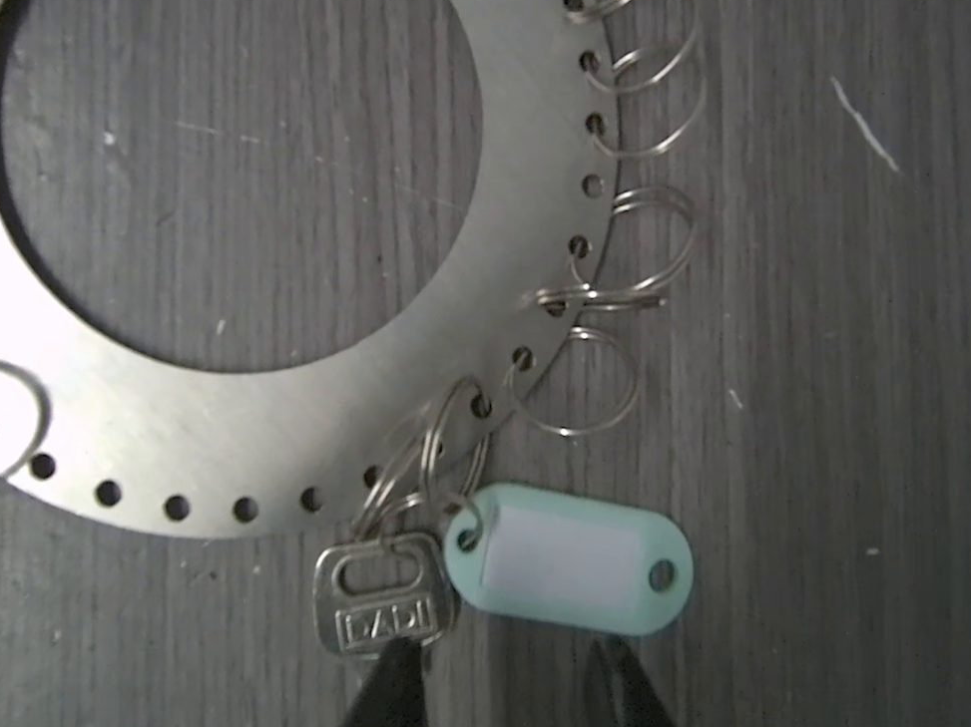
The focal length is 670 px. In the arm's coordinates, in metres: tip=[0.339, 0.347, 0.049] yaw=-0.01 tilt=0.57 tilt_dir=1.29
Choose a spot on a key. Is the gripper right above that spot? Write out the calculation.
Key: pixel (386, 606)
Where the gripper would land: (477, 592)
Error right in the image ~ -0.016 m
Error up in the image ~ -0.002 m
Image right, in the arm's axes = (cos(yaw), sin(yaw)) = (cos(-0.01), sin(-0.01)) = (1.000, -0.010)
Image up, in the arm's axes = (-sin(yaw), cos(yaw)) = (0.010, 1.000)
Move = error right * image right + error up * image up = -0.016 * (1.000, -0.010) + (-0.002) * (0.010, 1.000) = (-0.016, -0.002) m
Goal = tip + move = (0.339, 0.347) + (-0.016, -0.002) = (0.323, 0.345) m
Length of the move = sqrt((-0.016)**2 + (-0.002)**2) = 0.016 m
Lined up (within 0.02 m)? 0.016 < 0.02, so yes
